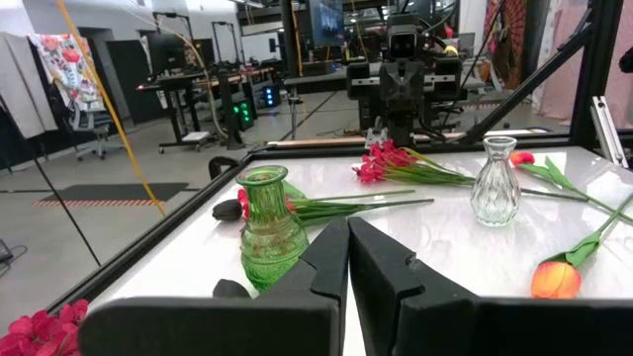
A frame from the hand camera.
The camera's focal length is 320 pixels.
Teleop check: in the wrist view, should I jog up or down to line up with the orange tulip at pixel x=557, y=280, and how far? Tell me briefly.
=> A correction of 12.6 cm down.
How far is the orange tulip at pixel x=557, y=280 displaced sideways from the gripper fingers? Answer in a sentence.
=> That's 20.4 cm right.
The green vase: nearer than 10 cm to the end effector's fingertips? True or false?
=> False
how much further does the gripper need to advance to be level with the orange tulip at pixel x=557, y=280
Tell me briefly.
=> 14.2 cm forward.
